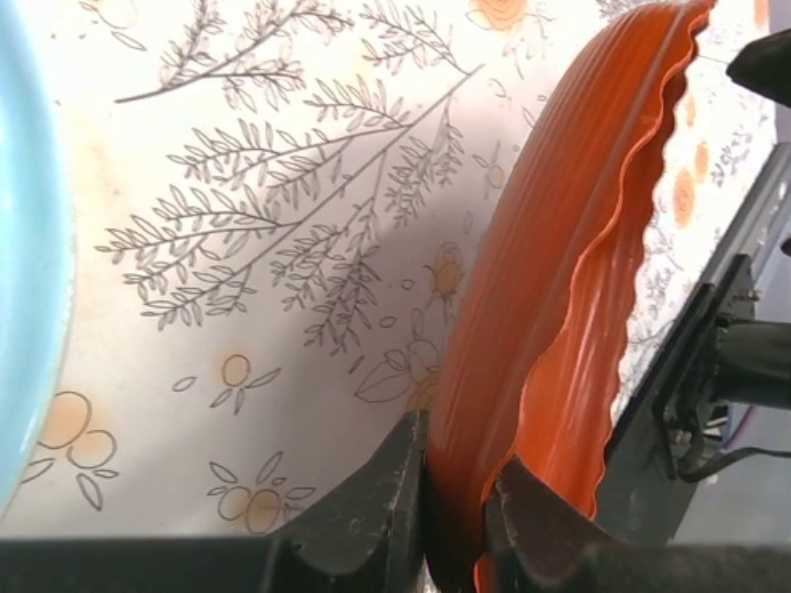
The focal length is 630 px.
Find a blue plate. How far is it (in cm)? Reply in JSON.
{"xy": [13, 197], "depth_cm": 10.7}
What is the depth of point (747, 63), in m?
0.214
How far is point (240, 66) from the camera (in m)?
0.159
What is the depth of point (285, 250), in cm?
17.5
